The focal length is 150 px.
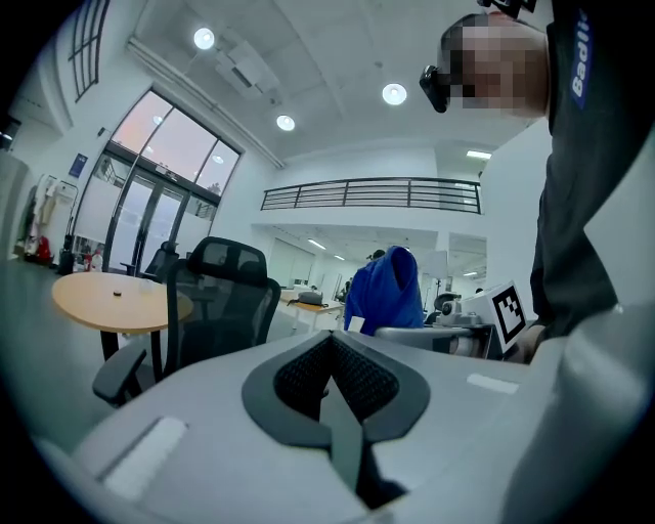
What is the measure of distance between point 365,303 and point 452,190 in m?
4.070

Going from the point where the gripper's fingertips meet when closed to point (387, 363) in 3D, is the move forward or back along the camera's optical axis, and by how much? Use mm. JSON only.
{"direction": "back", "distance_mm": 46}

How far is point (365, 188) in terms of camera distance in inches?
139.45

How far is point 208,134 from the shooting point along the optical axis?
2962mm

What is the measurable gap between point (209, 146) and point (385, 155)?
4842 mm

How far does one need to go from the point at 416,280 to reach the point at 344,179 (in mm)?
4232

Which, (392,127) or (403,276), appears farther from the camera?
(392,127)

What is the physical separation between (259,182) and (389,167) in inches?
156.84

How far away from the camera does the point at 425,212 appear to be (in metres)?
2.778

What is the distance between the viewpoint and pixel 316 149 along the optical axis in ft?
14.457

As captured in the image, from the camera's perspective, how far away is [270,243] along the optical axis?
5.382 meters

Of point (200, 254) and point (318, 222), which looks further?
point (318, 222)

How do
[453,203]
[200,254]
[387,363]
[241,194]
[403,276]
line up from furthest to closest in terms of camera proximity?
[241,194]
[453,203]
[200,254]
[403,276]
[387,363]

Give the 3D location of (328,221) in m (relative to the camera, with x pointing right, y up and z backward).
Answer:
(0.011, 0.879, -3.690)

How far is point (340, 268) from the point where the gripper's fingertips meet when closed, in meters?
5.473

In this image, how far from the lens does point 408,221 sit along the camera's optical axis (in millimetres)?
2898

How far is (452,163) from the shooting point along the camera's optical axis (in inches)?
110.89

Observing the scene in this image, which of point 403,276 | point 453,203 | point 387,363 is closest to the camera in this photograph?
point 387,363

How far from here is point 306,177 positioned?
14.307ft

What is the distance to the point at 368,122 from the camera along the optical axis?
309.4cm

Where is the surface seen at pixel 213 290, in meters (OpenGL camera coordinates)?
(-0.498, -0.142, -0.579)

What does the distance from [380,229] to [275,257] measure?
11.870ft

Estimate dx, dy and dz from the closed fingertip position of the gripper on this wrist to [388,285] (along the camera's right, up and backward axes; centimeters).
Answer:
(4.7, 2.9, -2.4)

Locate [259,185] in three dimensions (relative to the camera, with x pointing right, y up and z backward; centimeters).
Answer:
(-225.5, 238.9, -461.8)

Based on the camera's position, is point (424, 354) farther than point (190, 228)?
No

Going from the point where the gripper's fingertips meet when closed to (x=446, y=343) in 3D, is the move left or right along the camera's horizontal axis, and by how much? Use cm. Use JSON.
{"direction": "right", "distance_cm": 10.1}

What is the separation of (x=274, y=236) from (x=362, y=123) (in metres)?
4.415
